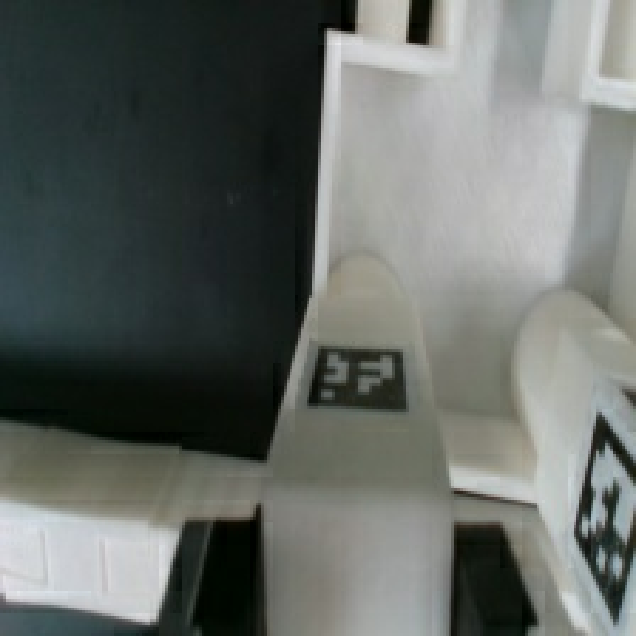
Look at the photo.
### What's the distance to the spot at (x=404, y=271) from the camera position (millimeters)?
Its depth is about 152 millimeters.

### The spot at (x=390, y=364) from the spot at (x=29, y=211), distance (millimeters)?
They're about 137 millimeters apart.

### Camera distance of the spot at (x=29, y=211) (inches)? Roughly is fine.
6 inches, roughly.

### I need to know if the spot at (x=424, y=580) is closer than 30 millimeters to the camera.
No

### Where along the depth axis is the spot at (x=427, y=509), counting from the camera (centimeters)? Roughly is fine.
It's about 7 centimeters away.

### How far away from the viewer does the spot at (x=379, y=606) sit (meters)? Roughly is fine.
0.07 meters.

